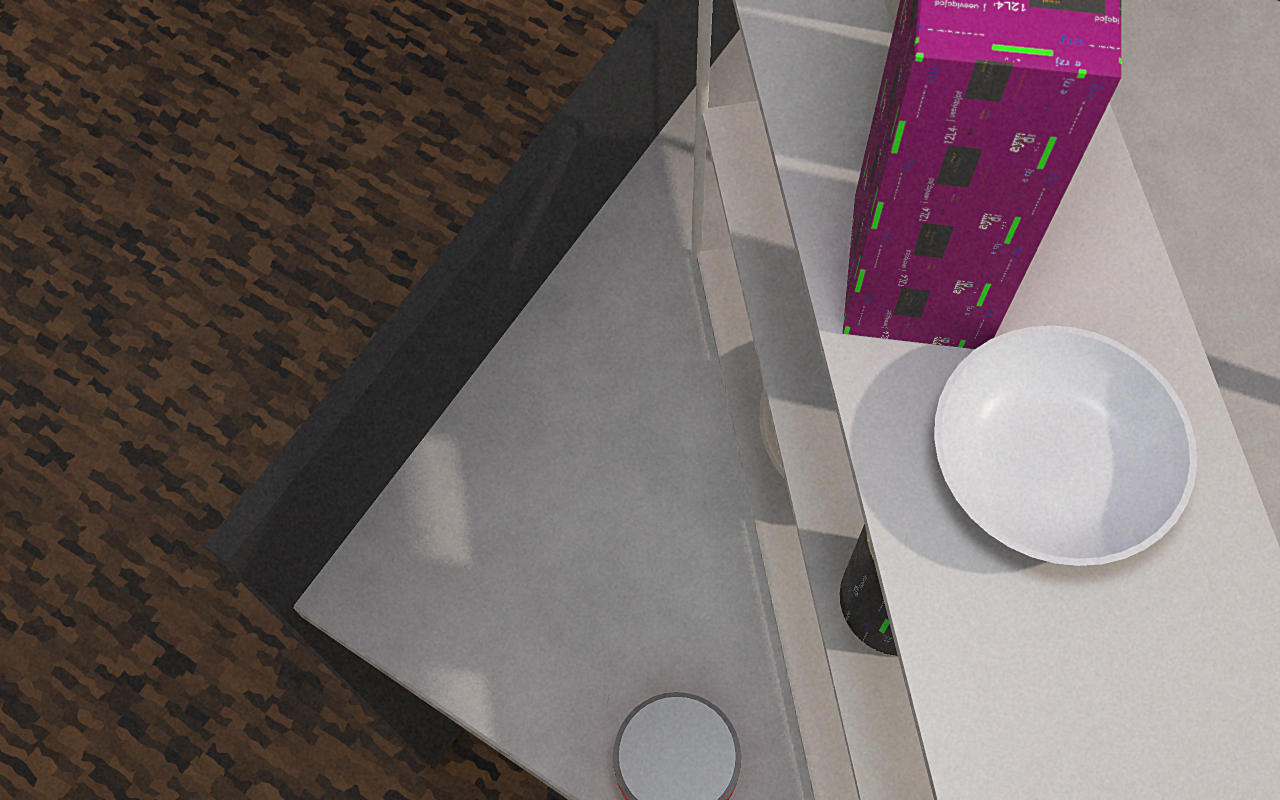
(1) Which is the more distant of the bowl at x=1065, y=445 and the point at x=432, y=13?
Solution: the point at x=432, y=13
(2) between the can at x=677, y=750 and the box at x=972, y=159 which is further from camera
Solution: the can
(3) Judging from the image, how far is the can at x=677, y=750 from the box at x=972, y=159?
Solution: 52.3 cm
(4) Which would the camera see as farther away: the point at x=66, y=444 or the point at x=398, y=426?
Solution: the point at x=66, y=444
